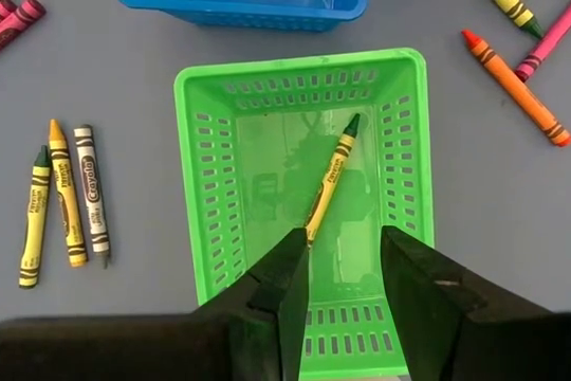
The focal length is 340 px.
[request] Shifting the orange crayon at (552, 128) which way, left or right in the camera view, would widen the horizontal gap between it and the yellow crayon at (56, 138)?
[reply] right
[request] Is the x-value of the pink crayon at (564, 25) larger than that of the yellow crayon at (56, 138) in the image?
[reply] yes
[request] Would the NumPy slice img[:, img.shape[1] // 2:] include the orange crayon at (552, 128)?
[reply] yes
